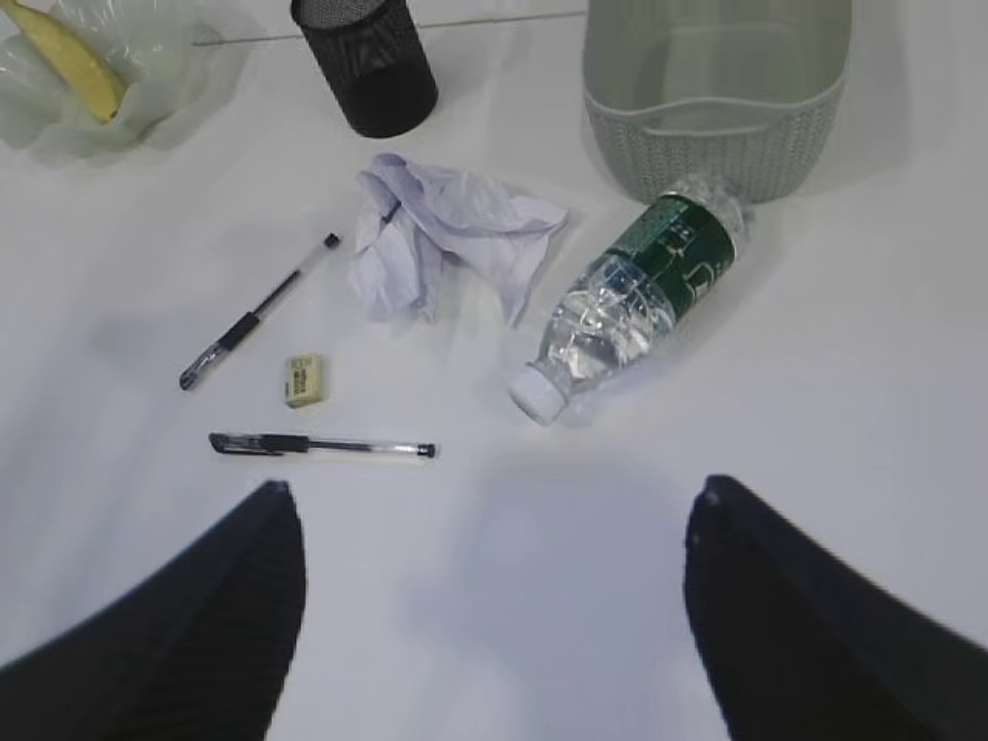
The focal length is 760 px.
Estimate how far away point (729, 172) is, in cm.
45.8
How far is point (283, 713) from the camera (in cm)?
39.9
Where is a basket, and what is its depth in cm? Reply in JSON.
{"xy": [687, 70], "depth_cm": 56.8}
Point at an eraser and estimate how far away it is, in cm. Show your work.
Pixel: (303, 386)
Edges: (303, 356), (305, 405)
Apparent size = √((305 - 303)² + (405 - 356)²) = 49 px
Real size ≈ 3.3 cm
Distance from the camera = focal length · real size / apparent size = 760 · 3.3 / 49 = 51.2 cm
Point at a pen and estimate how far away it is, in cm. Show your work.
Pixel: (238, 332)
Edges: (180, 387), (338, 238)
Apparent size = √((338 - 180)² + (387 - 238)²) = 217 px
Real size ≈ 15.2 cm
Distance from the camera = focal length · real size / apparent size = 760 · 15.2 / 217 = 53.2 cm
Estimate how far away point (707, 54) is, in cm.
57.1
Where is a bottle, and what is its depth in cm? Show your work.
Pixel: (639, 289)
Edges: (521, 408), (733, 195)
Apparent size = √((733 - 521)² + (408 - 195)²) = 301 px
Real size ≈ 17.5 cm
Distance from the camera = focal length · real size / apparent size = 760 · 17.5 / 301 = 44.2 cm
